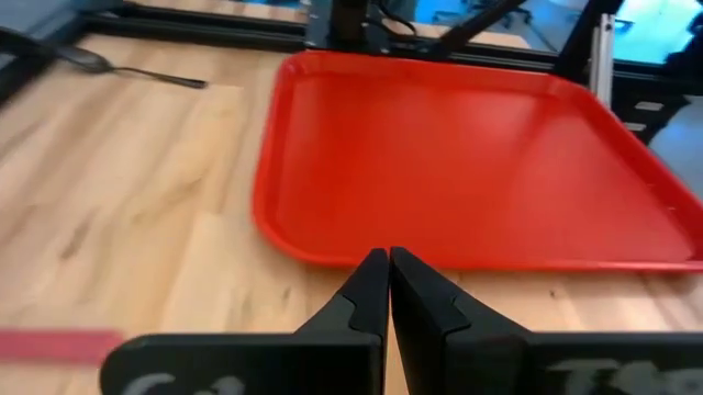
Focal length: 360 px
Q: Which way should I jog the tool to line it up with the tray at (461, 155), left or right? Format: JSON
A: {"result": "right"}
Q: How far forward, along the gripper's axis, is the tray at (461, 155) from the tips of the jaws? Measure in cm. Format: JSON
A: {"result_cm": 30.4}
